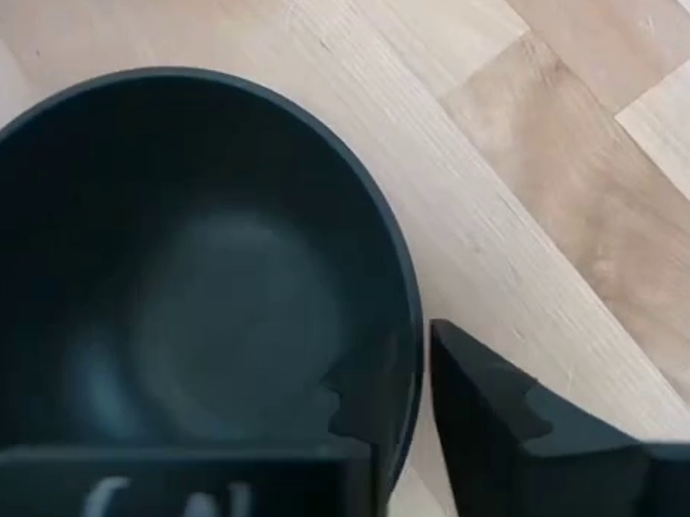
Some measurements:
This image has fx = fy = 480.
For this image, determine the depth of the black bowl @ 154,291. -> 172 millimeters
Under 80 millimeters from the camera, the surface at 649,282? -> No
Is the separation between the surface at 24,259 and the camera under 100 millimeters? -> No
